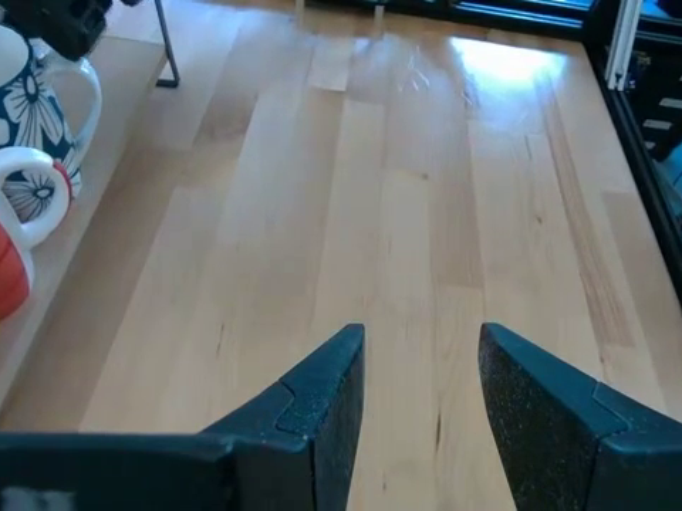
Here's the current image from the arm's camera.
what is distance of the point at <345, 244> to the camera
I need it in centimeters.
40.9 cm.
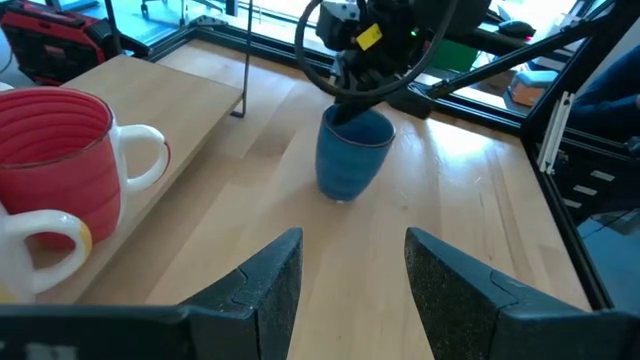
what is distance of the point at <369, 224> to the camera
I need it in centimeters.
40.8 cm.
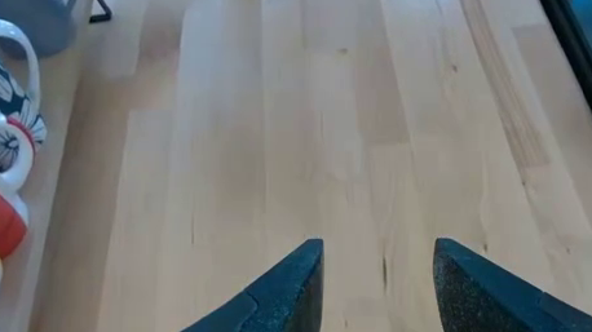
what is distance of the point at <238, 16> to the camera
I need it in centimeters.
51.3 cm.
